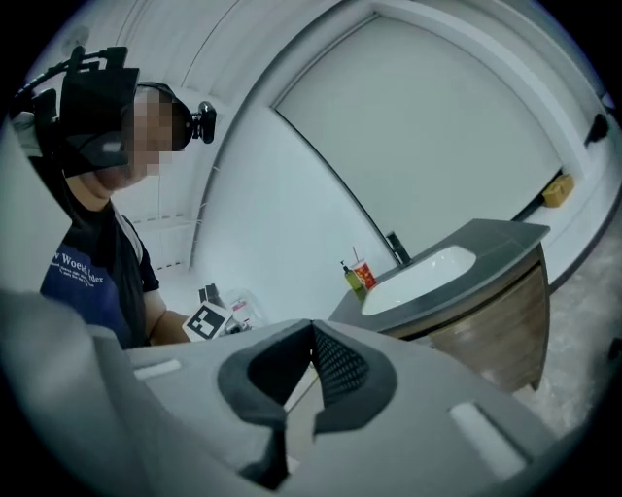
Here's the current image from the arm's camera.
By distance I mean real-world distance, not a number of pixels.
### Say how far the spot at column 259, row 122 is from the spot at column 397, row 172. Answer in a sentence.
From the spot at column 259, row 122 to the spot at column 397, row 172 it is 1241 mm.

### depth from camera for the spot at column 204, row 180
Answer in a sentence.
The distance between the lens and the spot at column 204, row 180 is 1495 mm.

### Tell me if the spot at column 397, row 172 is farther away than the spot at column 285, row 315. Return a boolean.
False

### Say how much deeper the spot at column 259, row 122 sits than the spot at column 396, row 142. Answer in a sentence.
Along the optical axis, the spot at column 259, row 122 is offset behind the spot at column 396, row 142 by 334 mm.

